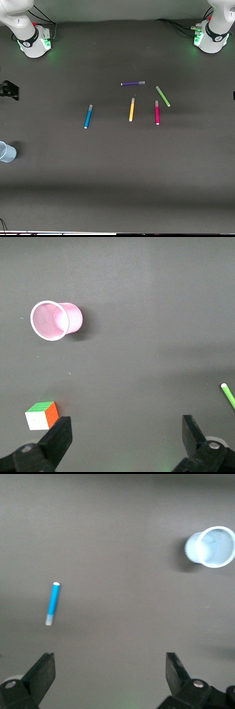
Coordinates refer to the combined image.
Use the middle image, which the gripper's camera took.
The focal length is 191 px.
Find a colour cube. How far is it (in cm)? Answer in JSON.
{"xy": [43, 415], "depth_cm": 54.8}
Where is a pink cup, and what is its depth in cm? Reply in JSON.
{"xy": [56, 320], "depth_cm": 51.2}
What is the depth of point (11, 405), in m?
0.61
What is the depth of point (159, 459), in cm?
62.3
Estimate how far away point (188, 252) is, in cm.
45.3
